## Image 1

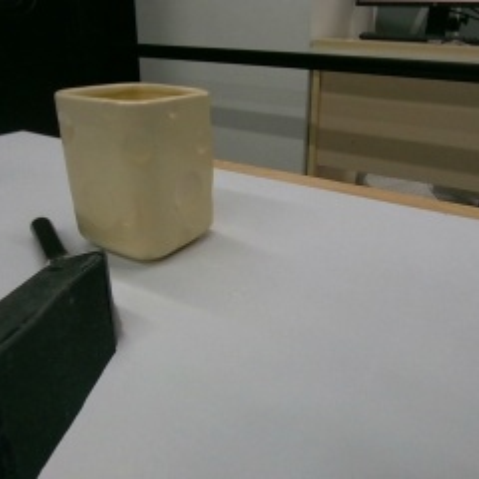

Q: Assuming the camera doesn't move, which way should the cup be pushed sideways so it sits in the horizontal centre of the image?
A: right
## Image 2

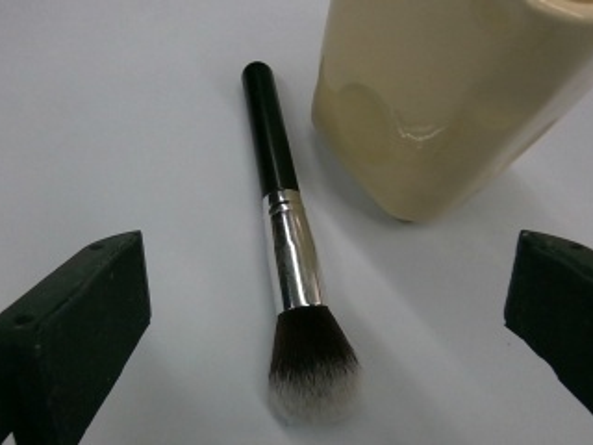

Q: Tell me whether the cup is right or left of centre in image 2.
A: right
